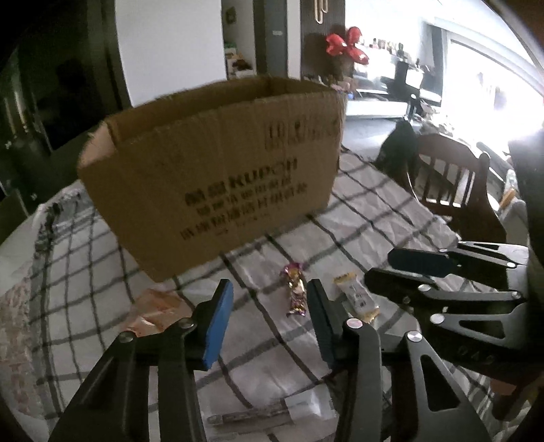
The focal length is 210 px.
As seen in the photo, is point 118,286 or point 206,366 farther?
point 118,286

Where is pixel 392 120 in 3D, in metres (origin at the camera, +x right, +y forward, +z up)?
(2.024, 2.658, 1.824)

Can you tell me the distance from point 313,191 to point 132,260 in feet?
0.768

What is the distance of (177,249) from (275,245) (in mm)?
104

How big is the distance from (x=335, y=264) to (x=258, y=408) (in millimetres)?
159

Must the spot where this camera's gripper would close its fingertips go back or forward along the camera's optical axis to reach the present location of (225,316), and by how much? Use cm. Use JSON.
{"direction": "back", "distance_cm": 3.1}

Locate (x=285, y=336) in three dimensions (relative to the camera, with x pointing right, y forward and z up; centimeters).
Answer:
(1.4, 16.5, -9.1)

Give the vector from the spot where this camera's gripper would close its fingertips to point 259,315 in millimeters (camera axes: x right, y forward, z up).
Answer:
(-9, 49, -41)

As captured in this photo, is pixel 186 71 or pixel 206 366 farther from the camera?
pixel 186 71

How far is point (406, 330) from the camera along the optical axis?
155 millimetres

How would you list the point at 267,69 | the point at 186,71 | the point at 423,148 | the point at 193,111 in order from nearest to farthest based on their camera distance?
1. the point at 193,111
2. the point at 423,148
3. the point at 186,71
4. the point at 267,69

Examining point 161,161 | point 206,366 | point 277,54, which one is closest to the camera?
point 206,366

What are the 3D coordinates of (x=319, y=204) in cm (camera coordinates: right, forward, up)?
(6.0, 25.0, 3.2)

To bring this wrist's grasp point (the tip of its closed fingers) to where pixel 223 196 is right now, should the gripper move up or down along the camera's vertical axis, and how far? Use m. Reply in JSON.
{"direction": "up", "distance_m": 0.063}

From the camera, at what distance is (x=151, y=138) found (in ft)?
0.338

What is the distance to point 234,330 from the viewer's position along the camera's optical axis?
170mm

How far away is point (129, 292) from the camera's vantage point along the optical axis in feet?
0.629

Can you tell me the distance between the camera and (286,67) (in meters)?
2.095

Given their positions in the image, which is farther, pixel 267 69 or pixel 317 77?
pixel 267 69

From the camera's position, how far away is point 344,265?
8.29 inches

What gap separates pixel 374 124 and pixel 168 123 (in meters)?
3.090

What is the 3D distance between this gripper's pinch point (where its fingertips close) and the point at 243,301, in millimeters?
70

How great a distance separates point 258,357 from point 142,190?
15.8 cm

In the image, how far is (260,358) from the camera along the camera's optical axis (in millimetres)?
153

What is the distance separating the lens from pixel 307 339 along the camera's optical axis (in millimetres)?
162

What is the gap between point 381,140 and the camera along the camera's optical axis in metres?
2.079

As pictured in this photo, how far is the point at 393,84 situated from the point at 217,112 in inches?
149.94
